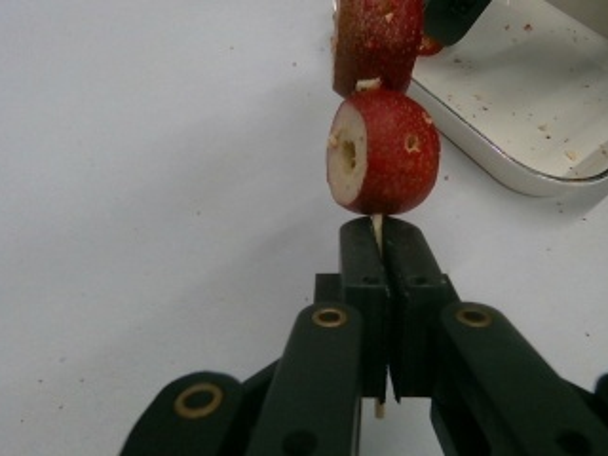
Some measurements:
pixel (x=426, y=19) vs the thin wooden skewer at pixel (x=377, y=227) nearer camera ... thin wooden skewer at pixel (x=377, y=227)
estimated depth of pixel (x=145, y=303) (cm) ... 13.5
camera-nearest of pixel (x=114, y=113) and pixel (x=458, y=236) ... pixel (x=458, y=236)
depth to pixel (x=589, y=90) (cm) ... 19.6
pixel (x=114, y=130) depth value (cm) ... 17.3
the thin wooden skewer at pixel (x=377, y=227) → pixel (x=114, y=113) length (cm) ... 13.5
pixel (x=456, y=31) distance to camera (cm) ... 17.8
